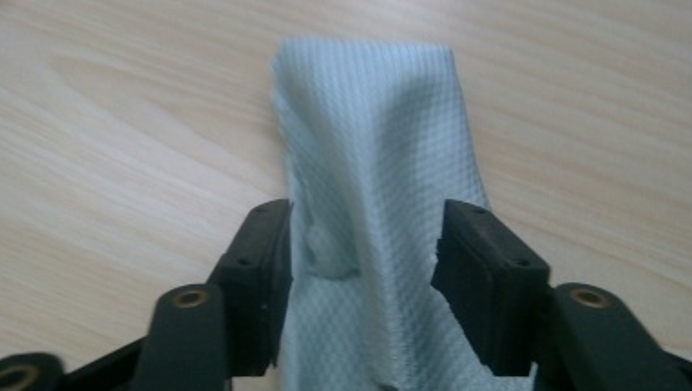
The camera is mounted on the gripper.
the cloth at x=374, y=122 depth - 5.3 inches
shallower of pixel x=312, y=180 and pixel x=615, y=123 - pixel x=312, y=180
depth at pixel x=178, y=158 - 5.9 inches
